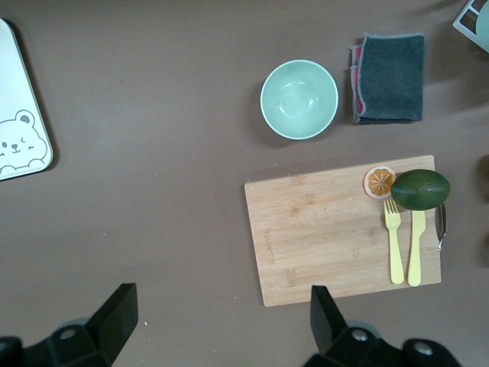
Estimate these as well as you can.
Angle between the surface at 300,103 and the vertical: 86 degrees
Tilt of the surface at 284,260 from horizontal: 1 degree
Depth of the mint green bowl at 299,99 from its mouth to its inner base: 0.042 meters
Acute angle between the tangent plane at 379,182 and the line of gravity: 87 degrees
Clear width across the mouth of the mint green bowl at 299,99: 0.110 meters
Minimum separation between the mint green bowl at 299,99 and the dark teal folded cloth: 0.035 meters
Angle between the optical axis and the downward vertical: 9 degrees
